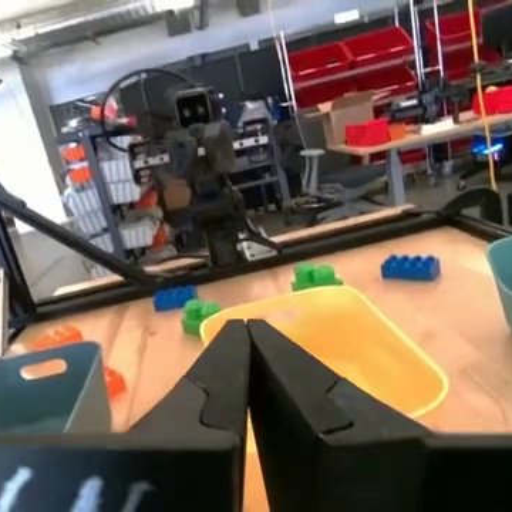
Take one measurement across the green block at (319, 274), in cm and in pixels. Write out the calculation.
Real size ≈ 5.1 cm
Opposite edges: (295, 278), (334, 272)
Size in pixels = √((334 − 295)² + (278 − 272)²) = 39 px
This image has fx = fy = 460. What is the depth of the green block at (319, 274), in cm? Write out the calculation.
Depth = focal length × real size / size in pixels = 460 × 5.1 / 39 = 60.2 cm
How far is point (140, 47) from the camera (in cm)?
450.9
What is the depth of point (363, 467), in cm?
4.6
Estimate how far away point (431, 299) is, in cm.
51.8
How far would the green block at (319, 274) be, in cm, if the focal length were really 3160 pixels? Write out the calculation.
Depth = focal length × real size / size in pixels = 3160 × 5.1 / 39 = 413.2 cm
